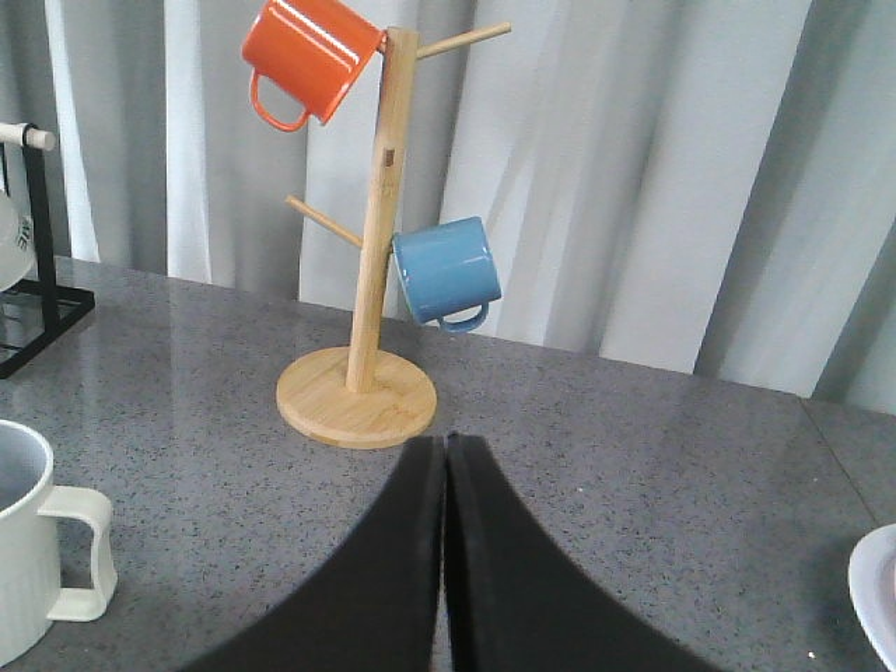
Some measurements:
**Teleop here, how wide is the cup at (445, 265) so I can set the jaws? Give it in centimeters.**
6.7 centimeters

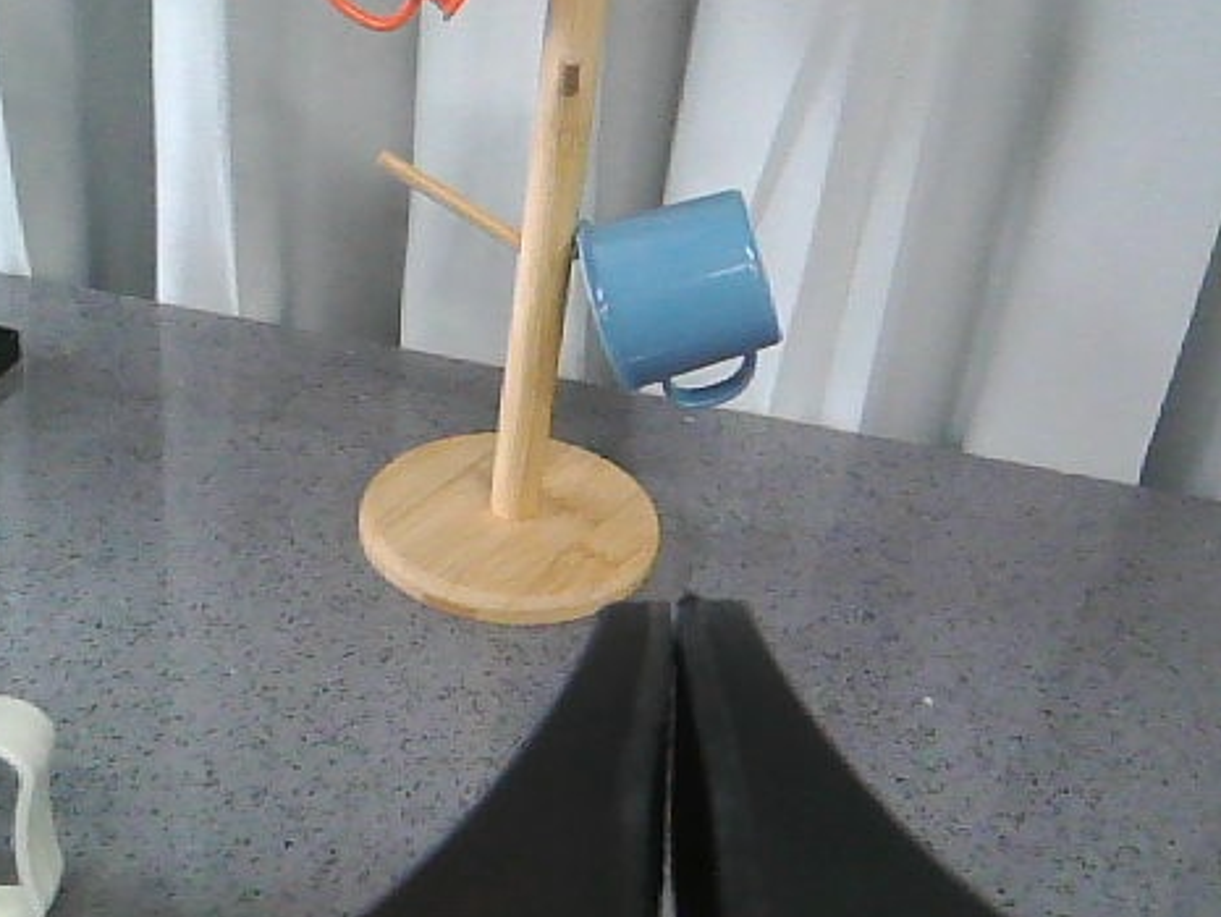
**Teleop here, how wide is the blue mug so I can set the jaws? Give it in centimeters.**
6.8 centimeters

